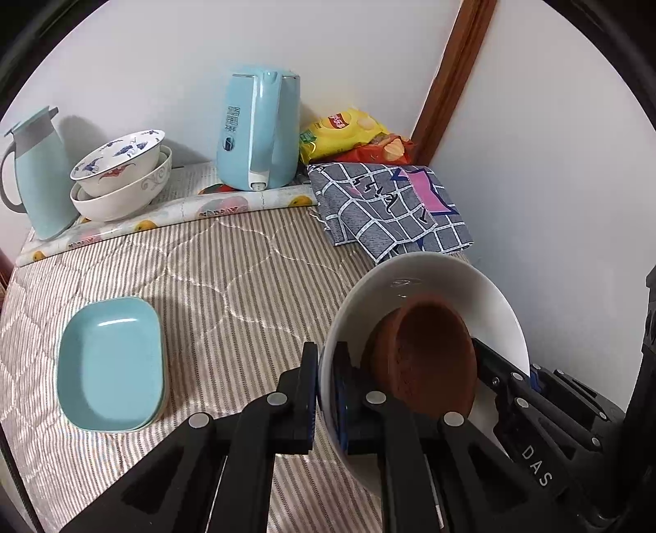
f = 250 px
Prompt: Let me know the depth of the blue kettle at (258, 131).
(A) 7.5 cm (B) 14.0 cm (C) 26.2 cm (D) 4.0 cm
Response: (C) 26.2 cm

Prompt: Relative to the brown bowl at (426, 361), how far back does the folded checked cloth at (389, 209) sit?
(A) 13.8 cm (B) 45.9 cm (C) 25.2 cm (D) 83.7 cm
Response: (C) 25.2 cm

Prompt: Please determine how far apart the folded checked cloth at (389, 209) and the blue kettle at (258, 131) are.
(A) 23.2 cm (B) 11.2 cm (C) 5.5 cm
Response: (A) 23.2 cm

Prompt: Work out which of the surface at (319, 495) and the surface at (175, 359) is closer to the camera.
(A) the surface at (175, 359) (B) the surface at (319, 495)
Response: (B) the surface at (319, 495)

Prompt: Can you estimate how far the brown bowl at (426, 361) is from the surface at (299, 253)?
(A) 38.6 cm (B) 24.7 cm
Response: (B) 24.7 cm

